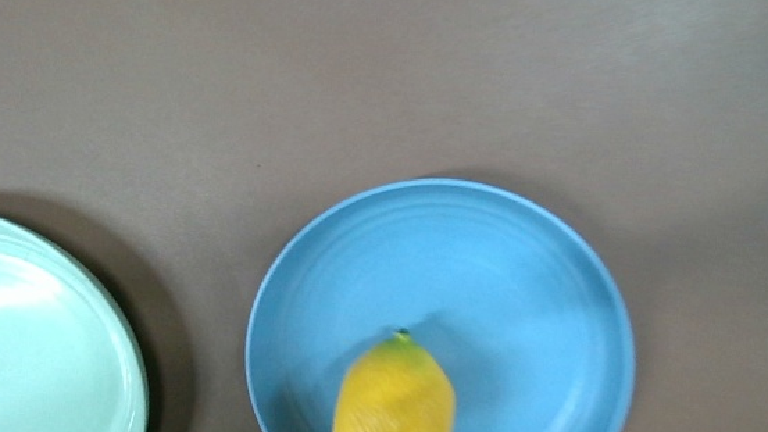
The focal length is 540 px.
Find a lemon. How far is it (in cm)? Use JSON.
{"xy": [392, 421], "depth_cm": 24.2}
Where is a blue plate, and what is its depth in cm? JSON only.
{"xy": [543, 311], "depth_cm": 28.0}
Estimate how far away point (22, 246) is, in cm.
28.4
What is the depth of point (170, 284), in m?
0.30
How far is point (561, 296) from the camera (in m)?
0.28
